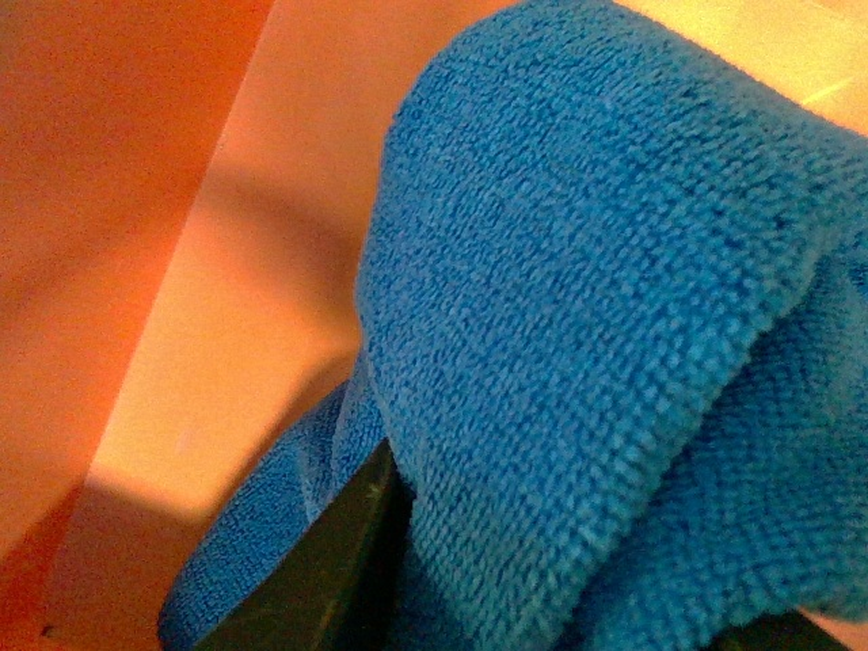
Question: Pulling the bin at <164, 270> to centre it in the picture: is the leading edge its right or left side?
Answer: right

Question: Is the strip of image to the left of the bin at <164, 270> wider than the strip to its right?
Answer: no

